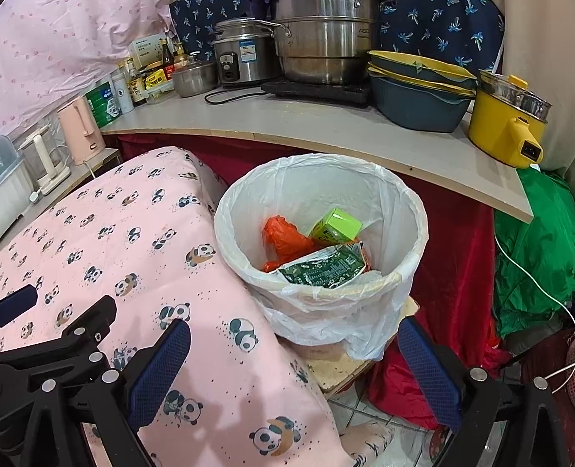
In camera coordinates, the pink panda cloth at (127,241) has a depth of 12.4 inches.
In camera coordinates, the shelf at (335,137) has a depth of 16.1 inches.
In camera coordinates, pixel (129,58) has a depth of 30.8 inches.
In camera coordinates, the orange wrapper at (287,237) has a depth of 15.4 inches.
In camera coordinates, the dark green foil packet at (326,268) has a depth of 14.0 inches.
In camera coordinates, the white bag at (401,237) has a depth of 12.7 inches.
